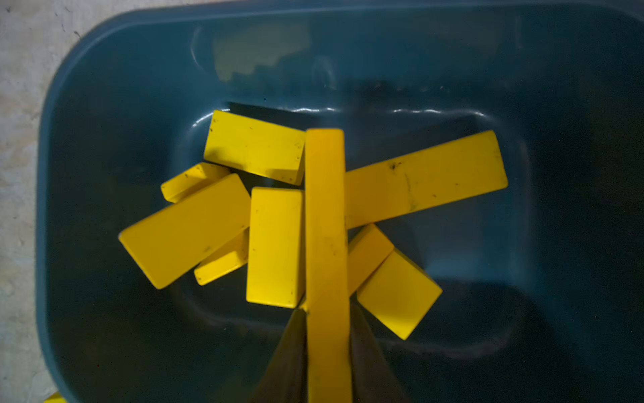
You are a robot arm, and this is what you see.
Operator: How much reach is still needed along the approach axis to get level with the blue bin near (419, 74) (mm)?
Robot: 62 mm
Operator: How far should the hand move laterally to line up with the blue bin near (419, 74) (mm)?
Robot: 46 mm right
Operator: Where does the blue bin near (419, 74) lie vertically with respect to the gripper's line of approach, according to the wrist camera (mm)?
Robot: 89 mm up
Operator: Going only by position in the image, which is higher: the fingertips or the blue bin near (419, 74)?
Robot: the blue bin near (419, 74)
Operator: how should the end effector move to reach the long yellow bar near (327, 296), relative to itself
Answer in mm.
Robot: 1 mm right, 25 mm up and 7 mm back
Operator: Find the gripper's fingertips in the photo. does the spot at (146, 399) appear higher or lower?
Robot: lower
